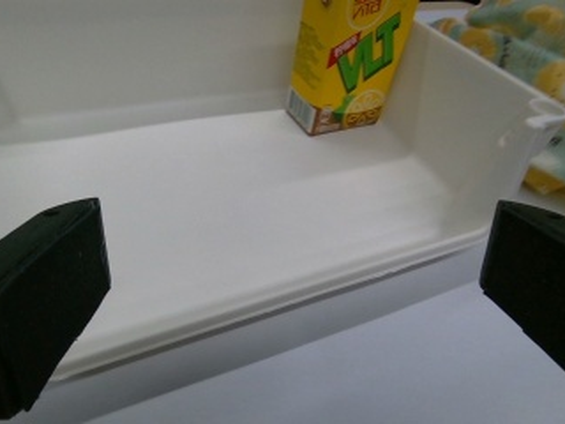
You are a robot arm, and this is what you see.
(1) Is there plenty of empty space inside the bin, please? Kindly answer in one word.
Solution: Yes
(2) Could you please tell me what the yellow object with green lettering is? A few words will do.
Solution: A drink carton
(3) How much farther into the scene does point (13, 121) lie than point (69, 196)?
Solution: 1.3 inches
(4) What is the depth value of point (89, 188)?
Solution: 8.7 inches
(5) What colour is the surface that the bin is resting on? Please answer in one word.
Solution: White
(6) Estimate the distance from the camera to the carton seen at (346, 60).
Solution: 10.0 inches
